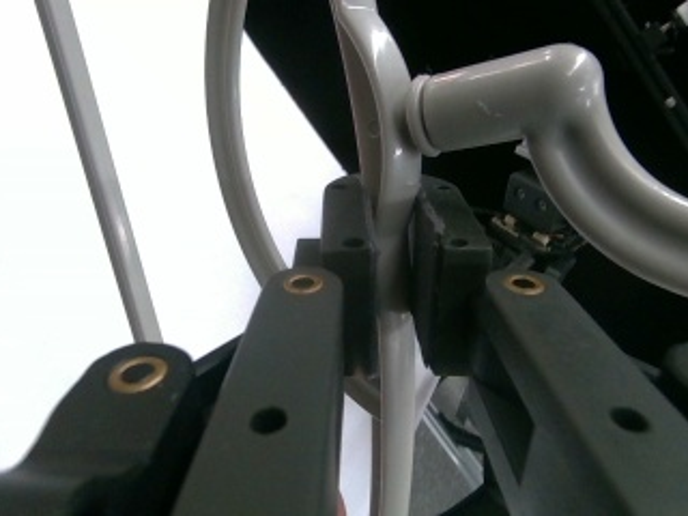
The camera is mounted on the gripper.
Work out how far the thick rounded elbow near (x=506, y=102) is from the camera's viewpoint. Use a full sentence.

In camera coordinates, the thick rounded elbow near (x=506, y=102) has a depth of 87 millimeters.

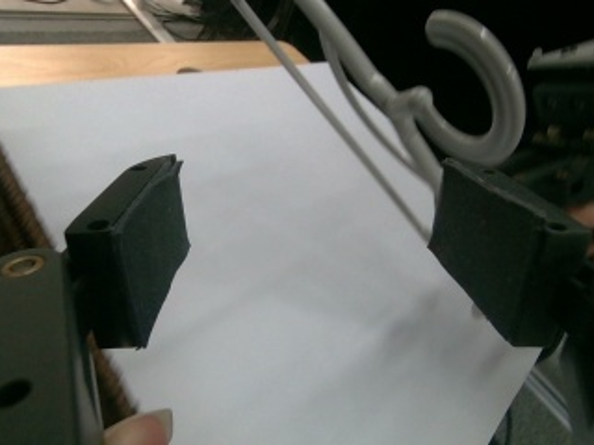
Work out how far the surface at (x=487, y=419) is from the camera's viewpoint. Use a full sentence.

In camera coordinates, the surface at (x=487, y=419) has a depth of 347 millimeters.

